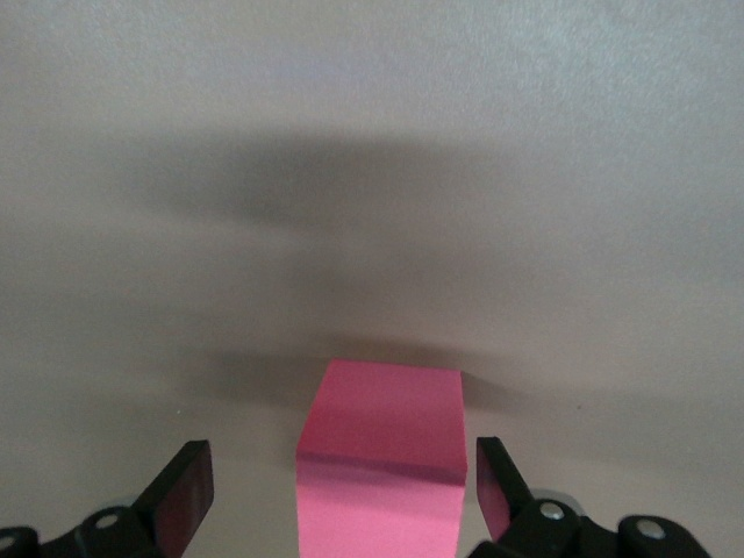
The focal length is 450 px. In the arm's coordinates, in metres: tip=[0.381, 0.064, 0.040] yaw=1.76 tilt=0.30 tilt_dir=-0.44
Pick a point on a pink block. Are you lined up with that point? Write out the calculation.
Pink block: pixel (380, 448)
Spot straight below the gripper: (345, 444)
Gap right in the picture ~ 0.015 m
Gap up in the picture ~ 0.011 m
Picture right, in the arm's axes = (cos(yaw), sin(yaw)) = (cos(1.76), sin(1.76)) = (-0.188, 0.982)
Picture up, in the arm's axes = (-sin(yaw), cos(yaw)) = (-0.982, -0.188)
Move = gap right * picture right + gap up * picture up = 0.015 * (-0.188, 0.982) + 0.011 * (-0.982, -0.188) = (-0.014, 0.013) m
Goal = tip + move = (0.381, 0.064) + (-0.014, 0.013) = (0.367, 0.077) m
Distance to move = sqrt((-0.014)**2 + 0.013**2) = 0.019 m
Lined up (within 0.02 m)? 0.019 < 0.02, so yes
